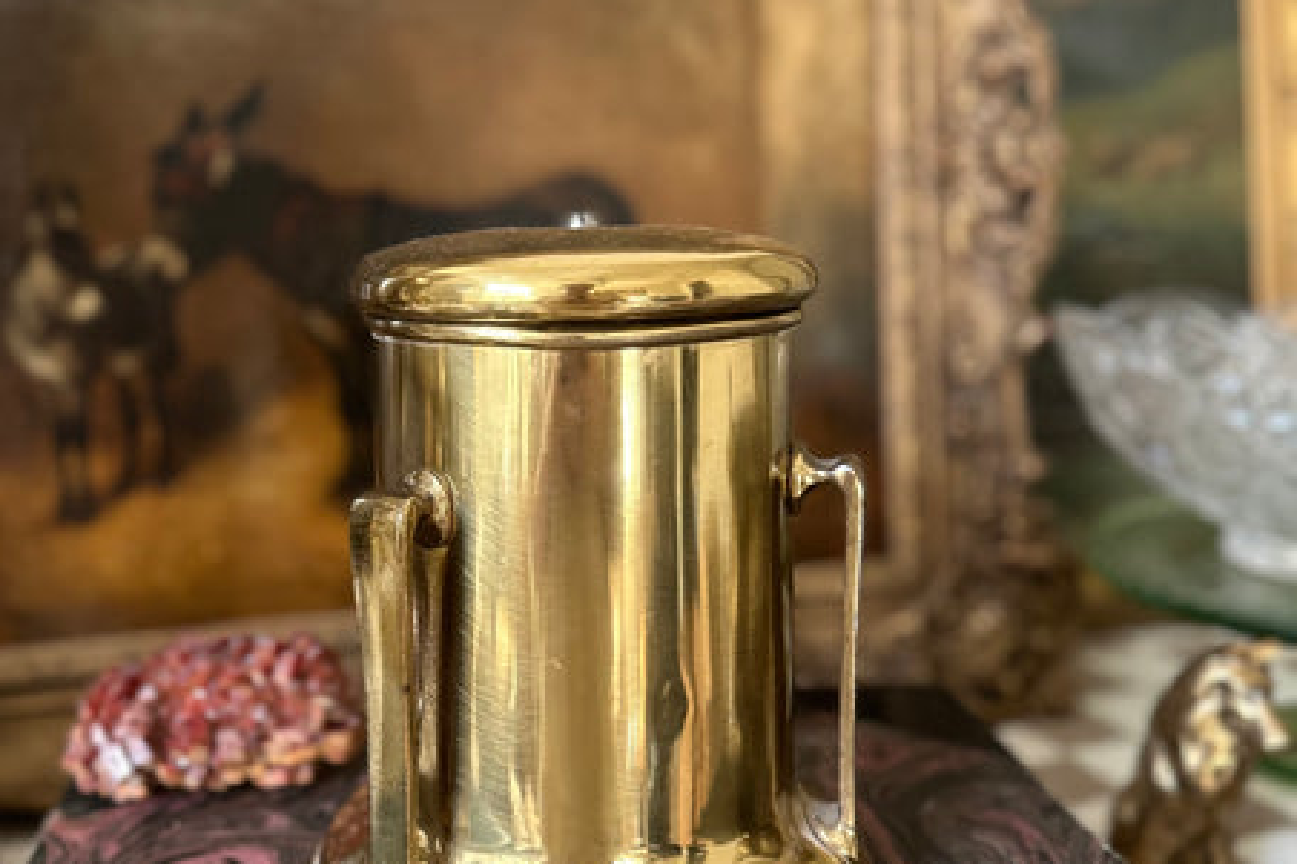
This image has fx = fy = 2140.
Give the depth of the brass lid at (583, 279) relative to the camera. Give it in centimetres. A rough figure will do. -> 50 centimetres.
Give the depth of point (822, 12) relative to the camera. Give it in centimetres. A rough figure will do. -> 82 centimetres.
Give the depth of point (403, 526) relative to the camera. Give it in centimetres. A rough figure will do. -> 51 centimetres.
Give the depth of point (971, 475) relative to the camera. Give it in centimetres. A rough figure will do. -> 85 centimetres.
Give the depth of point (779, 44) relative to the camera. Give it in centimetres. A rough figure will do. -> 81 centimetres.
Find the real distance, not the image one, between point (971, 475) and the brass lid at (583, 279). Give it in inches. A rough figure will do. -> 16 inches.
